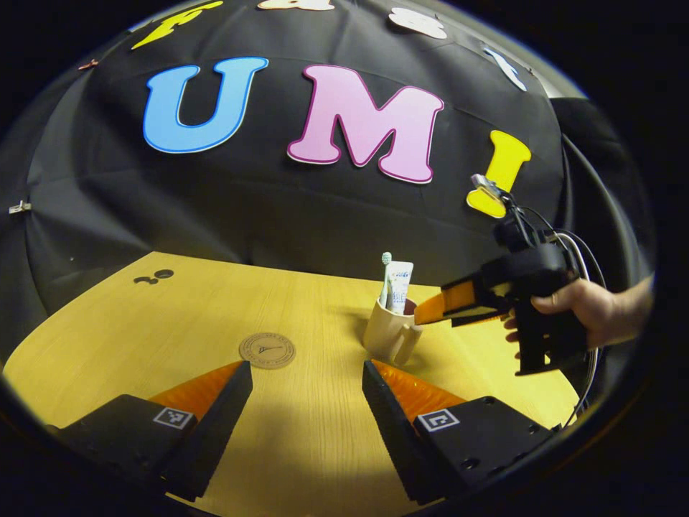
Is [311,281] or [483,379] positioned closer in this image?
[483,379]

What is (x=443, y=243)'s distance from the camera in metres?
0.638

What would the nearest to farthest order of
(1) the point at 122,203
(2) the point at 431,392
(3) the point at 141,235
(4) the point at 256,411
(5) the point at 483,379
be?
(2) the point at 431,392, (4) the point at 256,411, (5) the point at 483,379, (1) the point at 122,203, (3) the point at 141,235

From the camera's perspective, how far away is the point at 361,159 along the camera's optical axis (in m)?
0.489

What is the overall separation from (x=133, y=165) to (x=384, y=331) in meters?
0.712

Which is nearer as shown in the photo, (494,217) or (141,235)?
(141,235)

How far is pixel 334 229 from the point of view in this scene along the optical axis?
1.894ft

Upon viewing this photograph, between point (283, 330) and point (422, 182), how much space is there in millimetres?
507

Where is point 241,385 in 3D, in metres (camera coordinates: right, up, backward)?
(-0.060, -0.089, -0.110)

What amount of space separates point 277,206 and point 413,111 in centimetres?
44.4

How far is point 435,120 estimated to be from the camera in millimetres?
463

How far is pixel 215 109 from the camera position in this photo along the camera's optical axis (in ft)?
1.139

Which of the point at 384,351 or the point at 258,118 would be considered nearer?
the point at 384,351

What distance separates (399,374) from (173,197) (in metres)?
0.621

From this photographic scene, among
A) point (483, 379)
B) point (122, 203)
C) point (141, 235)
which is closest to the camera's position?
point (483, 379)

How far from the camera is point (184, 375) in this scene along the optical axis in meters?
0.209

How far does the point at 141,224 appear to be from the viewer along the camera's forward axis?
0.447 meters

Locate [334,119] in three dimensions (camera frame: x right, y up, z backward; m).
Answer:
(-0.009, 0.353, -0.428)

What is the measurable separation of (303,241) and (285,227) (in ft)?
0.208

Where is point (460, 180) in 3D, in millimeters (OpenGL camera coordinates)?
(330, 242, -550)

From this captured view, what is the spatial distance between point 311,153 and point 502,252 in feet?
2.347

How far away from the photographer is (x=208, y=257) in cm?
56.3

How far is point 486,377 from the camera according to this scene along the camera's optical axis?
300mm
